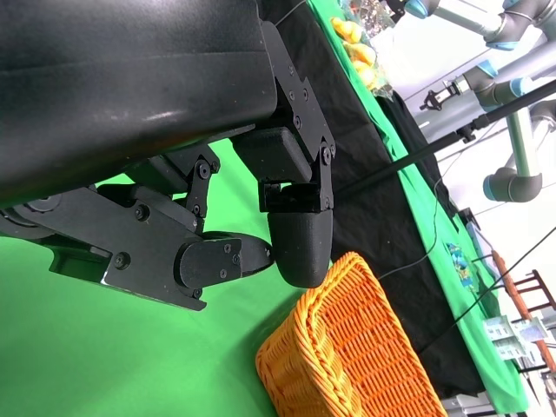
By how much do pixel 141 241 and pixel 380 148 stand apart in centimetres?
81.8

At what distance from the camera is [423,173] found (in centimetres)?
103.7

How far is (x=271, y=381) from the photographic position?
0.984 feet

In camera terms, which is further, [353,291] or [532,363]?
[532,363]

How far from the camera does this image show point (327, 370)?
25.4 cm

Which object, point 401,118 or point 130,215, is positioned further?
point 401,118

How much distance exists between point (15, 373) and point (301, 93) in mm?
203

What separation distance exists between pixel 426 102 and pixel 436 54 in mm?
296

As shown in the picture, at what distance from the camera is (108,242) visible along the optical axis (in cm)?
7.9

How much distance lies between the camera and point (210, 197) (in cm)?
36.3

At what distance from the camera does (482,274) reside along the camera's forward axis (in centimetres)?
110.4

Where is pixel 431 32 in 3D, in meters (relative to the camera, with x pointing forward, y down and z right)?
(1.471, -0.771, 0.643)

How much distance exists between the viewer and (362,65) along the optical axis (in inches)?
35.66

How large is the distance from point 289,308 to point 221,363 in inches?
4.73

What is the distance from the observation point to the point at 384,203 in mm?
869

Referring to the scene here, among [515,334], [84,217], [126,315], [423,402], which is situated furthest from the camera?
[515,334]

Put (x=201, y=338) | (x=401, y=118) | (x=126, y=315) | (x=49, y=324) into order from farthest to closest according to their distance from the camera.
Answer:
(x=401, y=118) → (x=201, y=338) → (x=126, y=315) → (x=49, y=324)

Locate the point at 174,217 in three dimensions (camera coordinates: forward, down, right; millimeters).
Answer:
(104, 3, -33)

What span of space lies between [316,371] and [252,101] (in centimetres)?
22.8

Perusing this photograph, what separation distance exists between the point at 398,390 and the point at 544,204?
1650mm

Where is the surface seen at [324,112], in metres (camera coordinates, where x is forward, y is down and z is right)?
(0.871, -0.247, 0.103)

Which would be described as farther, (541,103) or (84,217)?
(541,103)

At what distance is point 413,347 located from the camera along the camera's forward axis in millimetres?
899
